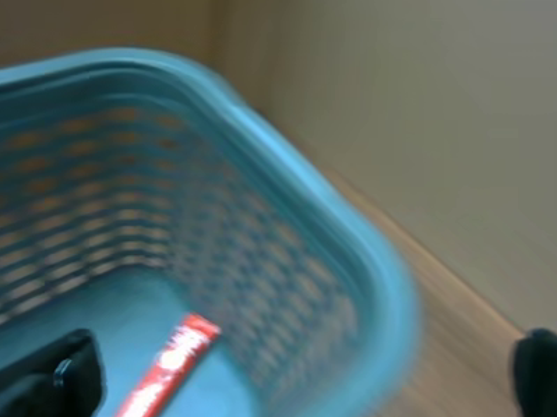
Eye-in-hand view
[request] Say how far the spot at pixel (x=166, y=388) is from the spot at pixel (x=105, y=141).
[a] 10 centimeters
[b] 23 centimeters
[c] 15 centimeters
[reply] [b]
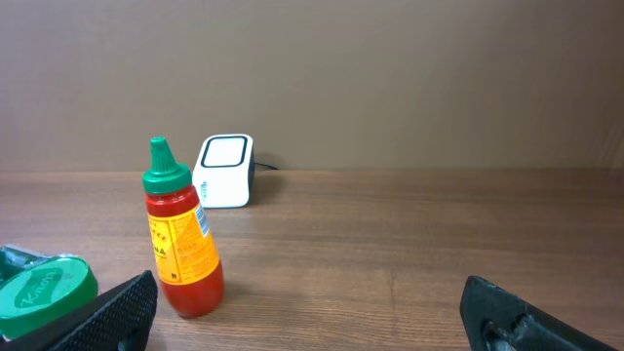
[request] Say how far the spot at pixel (x=50, y=156) is from the spot at pixel (x=347, y=275).
[a] 148 centimeters
[b] 71 centimeters
[reply] [b]
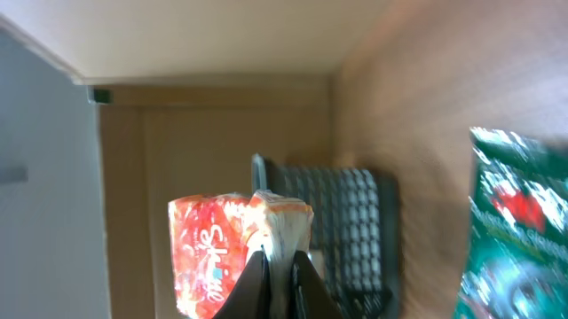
[request] Say how far the spot at pixel (x=314, y=110) is from the spot at pixel (x=516, y=137).
[a] 31 centimeters
[b] 68 centimeters
[reply] [b]
